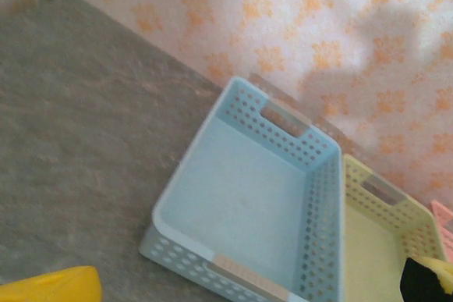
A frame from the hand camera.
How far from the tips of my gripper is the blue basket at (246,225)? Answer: around 32 cm
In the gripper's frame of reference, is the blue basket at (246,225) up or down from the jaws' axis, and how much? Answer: down by 18 cm
